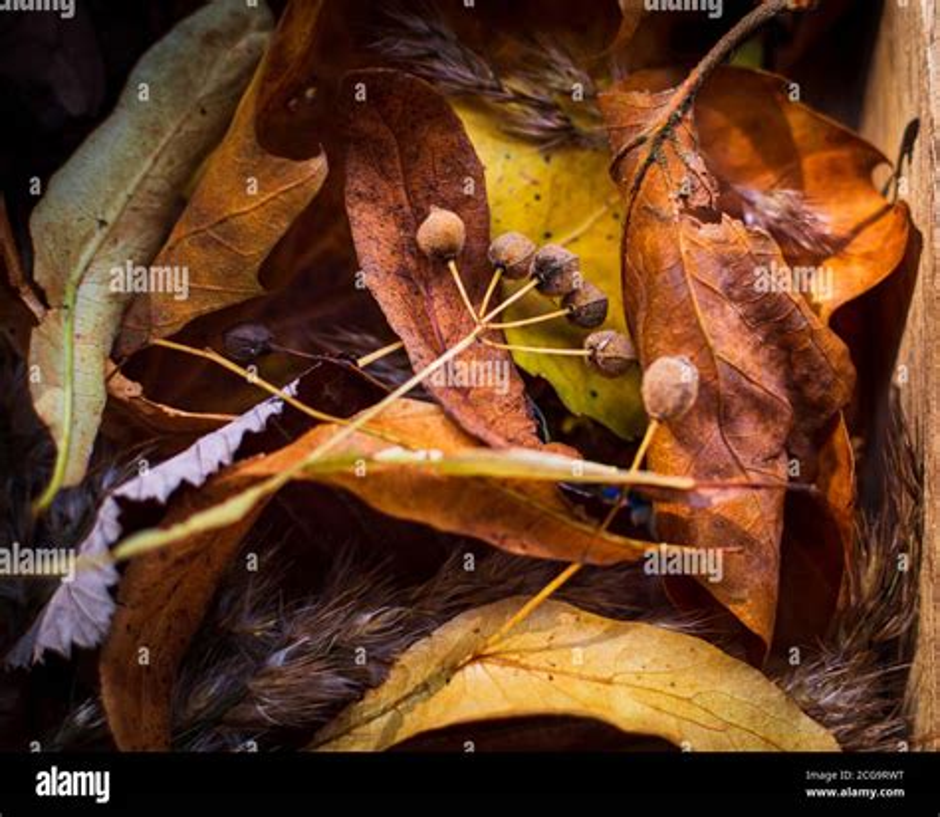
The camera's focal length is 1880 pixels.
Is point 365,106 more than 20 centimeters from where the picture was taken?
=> yes
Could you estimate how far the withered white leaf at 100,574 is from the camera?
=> 23.7 centimeters
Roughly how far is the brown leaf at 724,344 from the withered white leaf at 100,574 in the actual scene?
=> 8.7 centimeters
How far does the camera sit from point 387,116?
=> 25.6 centimeters
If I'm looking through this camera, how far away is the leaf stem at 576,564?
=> 24.1 centimeters
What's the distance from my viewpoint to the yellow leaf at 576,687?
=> 24.2 centimeters
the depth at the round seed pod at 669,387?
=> 23.7 centimeters
